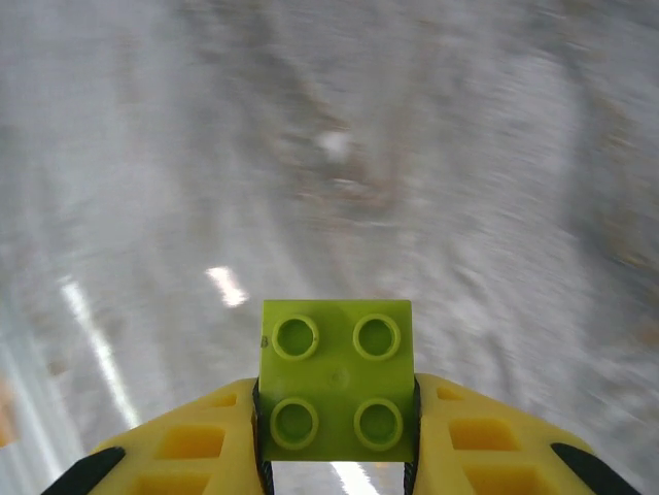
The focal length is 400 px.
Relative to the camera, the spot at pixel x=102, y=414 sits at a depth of 29.6 centimeters.
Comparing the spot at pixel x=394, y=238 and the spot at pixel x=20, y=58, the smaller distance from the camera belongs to the spot at pixel x=394, y=238.
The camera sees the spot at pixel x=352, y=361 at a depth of 8.3 centimeters.
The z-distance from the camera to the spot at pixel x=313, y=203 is 25.9 centimeters.
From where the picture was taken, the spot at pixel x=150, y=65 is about 32.0 centimeters away.
